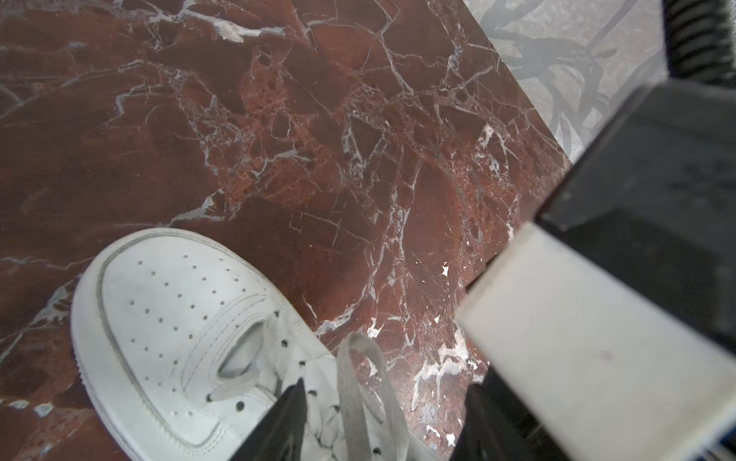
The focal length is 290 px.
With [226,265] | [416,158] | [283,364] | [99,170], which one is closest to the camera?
[283,364]

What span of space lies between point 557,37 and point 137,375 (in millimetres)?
708

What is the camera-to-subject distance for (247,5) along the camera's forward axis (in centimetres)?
29.1

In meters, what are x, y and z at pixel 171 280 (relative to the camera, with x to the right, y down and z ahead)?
(-0.095, 0.023, 0.149)

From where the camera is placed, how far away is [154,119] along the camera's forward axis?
0.728 feet

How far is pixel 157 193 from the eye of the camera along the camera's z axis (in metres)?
0.208

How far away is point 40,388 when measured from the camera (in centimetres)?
15.8

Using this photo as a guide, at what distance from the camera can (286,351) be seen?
0.146 meters

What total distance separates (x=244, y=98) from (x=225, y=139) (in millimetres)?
44

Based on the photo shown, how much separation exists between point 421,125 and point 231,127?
21.6 cm

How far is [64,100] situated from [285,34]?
185 mm

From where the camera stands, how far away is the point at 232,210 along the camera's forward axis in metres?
0.227

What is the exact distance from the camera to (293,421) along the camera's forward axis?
8.4cm

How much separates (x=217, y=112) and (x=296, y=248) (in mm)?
120

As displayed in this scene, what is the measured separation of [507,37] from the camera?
56.7cm

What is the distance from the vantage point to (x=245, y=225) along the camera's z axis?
0.229 meters

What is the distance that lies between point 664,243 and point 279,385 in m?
0.147

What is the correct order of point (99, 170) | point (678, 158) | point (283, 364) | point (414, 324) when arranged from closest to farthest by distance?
point (678, 158) → point (283, 364) → point (99, 170) → point (414, 324)

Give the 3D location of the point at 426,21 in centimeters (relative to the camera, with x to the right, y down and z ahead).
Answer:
(9.0, -29.3, 44.0)

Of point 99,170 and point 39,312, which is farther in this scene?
point 99,170

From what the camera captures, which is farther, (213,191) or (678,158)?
(213,191)

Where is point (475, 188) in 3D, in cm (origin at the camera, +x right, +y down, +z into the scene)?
(14.0, -5.0, 37.4)
